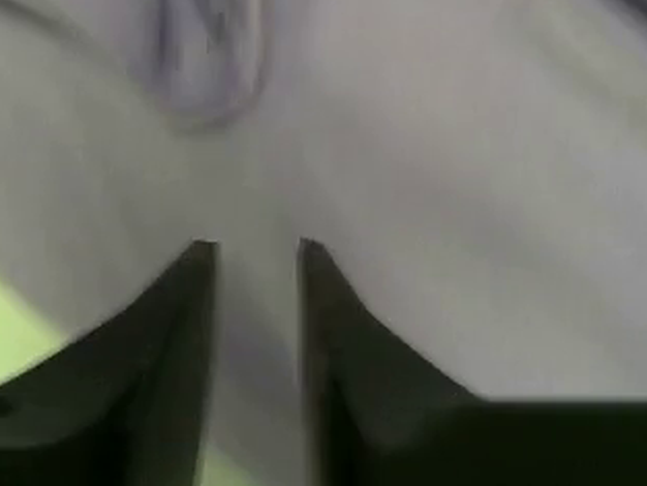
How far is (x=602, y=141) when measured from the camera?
17.2cm

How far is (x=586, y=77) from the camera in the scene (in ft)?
0.55

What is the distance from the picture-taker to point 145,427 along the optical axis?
0.07m

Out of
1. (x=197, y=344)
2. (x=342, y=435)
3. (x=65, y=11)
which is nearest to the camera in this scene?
(x=342, y=435)

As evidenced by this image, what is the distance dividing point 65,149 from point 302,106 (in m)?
0.06

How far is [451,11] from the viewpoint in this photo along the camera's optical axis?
0.540 feet

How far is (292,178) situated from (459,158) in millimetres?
36

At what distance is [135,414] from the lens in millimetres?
74

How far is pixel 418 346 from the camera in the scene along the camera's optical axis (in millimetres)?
183

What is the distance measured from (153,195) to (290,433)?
0.06 metres

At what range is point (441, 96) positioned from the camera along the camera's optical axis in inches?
6.67

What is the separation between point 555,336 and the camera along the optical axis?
18.3 centimetres

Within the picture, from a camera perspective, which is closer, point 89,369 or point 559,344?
point 89,369

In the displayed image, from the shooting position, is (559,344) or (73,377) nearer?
(73,377)

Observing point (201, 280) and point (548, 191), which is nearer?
point (201, 280)

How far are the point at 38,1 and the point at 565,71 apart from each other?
0.11 meters

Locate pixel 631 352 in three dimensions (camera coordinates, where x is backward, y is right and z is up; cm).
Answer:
(-18.4, 6.8, -2.4)

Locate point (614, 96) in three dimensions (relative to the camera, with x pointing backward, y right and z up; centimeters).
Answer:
(-17.0, 6.1, 3.1)

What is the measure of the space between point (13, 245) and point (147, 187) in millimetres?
37

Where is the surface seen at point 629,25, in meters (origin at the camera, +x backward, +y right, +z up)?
(-0.167, 0.064, 0.045)

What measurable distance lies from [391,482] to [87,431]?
0.104ft

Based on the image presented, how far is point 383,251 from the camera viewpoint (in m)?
0.18

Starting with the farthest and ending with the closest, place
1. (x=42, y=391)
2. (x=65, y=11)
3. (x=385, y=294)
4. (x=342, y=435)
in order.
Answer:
1. (x=385, y=294)
2. (x=65, y=11)
3. (x=42, y=391)
4. (x=342, y=435)
